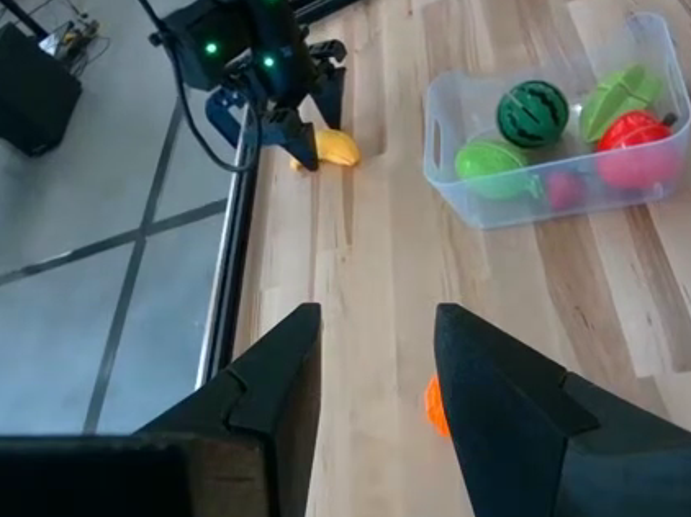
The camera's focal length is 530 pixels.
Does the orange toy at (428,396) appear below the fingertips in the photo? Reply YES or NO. YES.
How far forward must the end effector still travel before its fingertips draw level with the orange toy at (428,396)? Roughly 25.1 cm.
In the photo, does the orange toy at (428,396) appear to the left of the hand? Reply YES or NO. NO.
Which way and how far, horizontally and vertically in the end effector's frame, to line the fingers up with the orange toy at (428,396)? Right by 5.8 cm; down by 20.3 cm.
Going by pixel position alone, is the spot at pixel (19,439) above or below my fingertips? Below.
